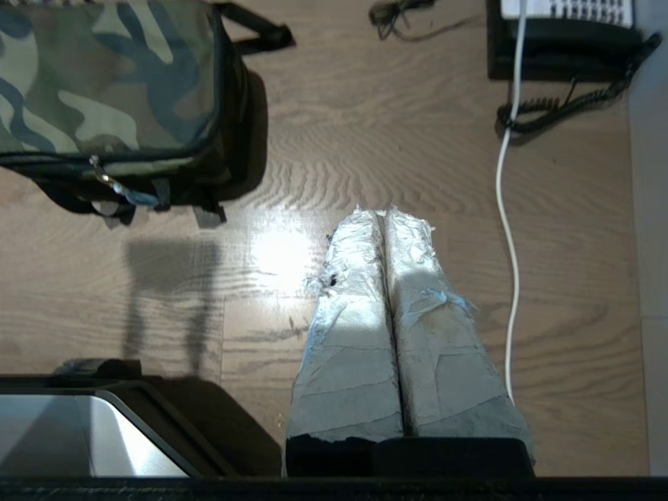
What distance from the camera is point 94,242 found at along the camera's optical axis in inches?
26.81

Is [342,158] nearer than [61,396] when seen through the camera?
No

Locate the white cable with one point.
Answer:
(506,229)

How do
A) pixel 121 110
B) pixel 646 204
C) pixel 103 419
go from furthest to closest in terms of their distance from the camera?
1. pixel 646 204
2. pixel 121 110
3. pixel 103 419

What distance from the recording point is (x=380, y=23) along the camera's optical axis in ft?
2.321

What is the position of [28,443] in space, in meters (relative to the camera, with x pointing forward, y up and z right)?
(0.401, -0.172, -0.271)

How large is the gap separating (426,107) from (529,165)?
180 millimetres

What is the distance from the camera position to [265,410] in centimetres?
64.6

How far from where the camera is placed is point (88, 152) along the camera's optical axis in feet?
1.726

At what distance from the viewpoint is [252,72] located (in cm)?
70.6

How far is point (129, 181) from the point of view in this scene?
57.0 cm

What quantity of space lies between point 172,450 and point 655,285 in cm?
63.6

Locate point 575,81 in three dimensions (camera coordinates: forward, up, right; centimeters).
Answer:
(66.7, 25.6, 36.6)

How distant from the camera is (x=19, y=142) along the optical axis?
0.531 m

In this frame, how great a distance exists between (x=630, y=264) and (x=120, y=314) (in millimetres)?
754

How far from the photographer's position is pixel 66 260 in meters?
0.679

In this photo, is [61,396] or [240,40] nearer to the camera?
[61,396]

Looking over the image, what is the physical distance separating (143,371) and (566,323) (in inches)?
24.33
